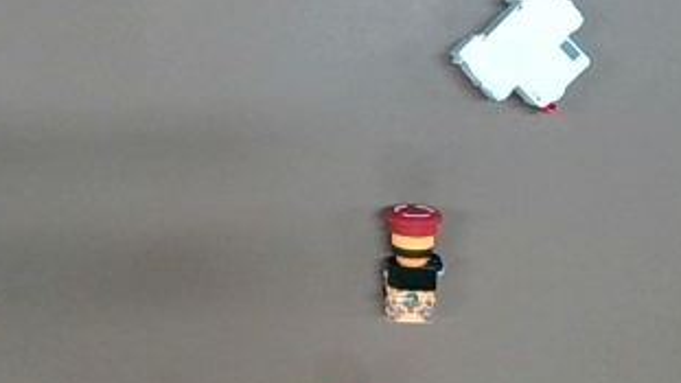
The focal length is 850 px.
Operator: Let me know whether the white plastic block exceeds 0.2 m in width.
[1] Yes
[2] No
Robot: [2]
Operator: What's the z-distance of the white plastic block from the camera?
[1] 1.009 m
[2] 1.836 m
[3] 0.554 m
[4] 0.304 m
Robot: [3]
